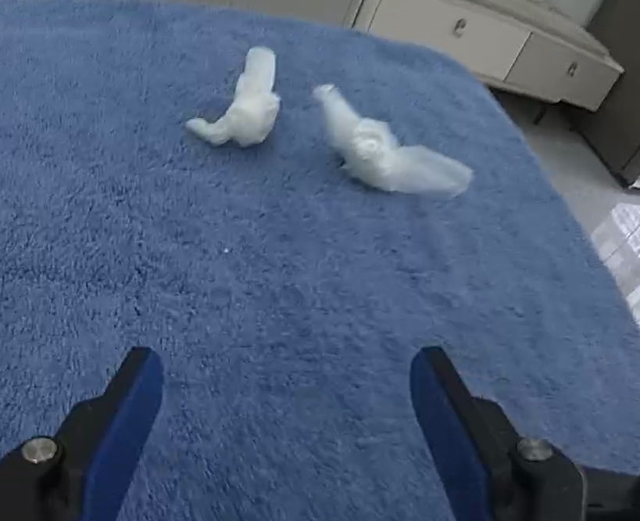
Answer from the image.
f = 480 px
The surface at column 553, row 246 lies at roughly 13 in from the camera.
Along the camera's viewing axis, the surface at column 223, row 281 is 9 in out.
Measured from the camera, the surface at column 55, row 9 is 13 in away.
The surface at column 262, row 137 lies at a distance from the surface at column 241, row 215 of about 2 in.
